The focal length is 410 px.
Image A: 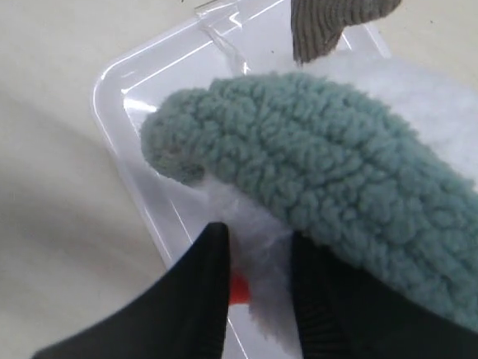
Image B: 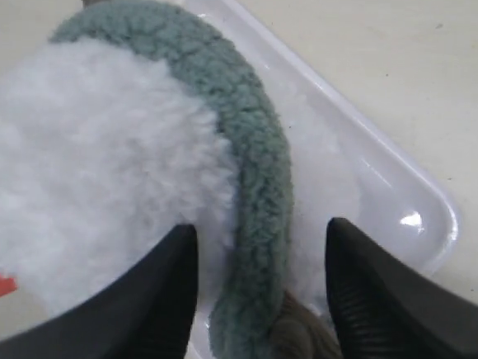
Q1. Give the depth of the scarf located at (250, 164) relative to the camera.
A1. Approx. 11.5cm

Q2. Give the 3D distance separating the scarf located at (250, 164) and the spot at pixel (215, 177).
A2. Approx. 1.1cm

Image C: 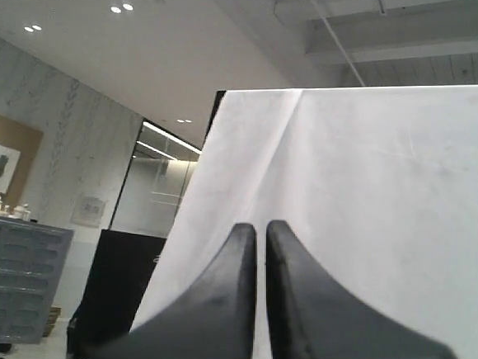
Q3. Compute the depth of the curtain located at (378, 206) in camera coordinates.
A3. Approx. 89.8cm

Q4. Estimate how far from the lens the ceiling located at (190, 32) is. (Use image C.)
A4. Approx. 349.8cm

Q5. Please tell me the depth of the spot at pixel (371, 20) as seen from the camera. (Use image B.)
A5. Approx. 28.5cm

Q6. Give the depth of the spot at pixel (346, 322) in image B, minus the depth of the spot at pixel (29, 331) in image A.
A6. -18.6cm

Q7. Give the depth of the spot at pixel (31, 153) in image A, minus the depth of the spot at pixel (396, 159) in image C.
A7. -61.0cm

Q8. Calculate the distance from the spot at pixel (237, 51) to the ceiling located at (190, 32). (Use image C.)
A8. Approx. 45.7cm

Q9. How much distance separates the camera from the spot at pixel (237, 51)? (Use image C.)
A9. Approx. 365.3cm

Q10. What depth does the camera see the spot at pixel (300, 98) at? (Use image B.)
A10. Approx. 29.1cm

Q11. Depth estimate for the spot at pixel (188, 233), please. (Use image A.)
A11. Approx. 28.5cm

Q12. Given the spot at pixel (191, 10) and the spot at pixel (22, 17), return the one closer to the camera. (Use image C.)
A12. The spot at pixel (191, 10)

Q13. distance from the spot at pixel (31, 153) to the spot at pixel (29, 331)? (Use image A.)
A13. Approx. 12.2cm

